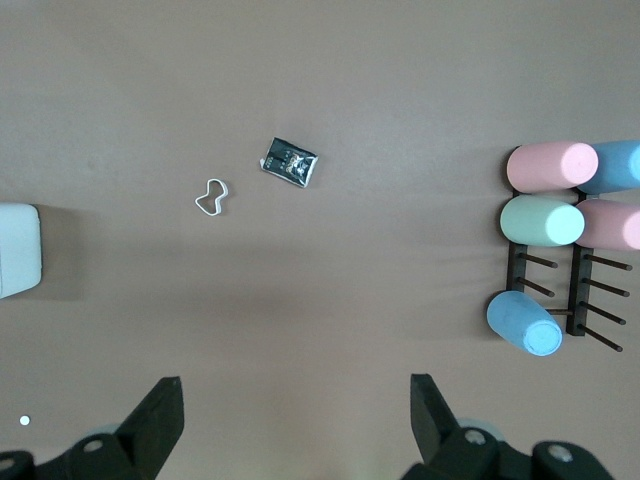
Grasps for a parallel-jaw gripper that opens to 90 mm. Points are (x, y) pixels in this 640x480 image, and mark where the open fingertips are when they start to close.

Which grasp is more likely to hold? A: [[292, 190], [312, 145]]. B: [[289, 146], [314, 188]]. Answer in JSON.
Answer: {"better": "A", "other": "finger_hits_object"}

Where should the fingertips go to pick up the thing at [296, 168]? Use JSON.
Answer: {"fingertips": [[281, 184], [299, 141]]}

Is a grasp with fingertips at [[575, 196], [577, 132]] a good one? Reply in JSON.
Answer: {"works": true}

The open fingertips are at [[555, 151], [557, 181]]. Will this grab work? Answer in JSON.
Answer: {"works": false, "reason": "too_narrow"}

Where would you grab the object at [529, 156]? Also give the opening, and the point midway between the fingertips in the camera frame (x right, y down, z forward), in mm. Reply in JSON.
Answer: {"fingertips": [[555, 135], [558, 197]], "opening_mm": 84, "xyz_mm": [325, -104, 531]}

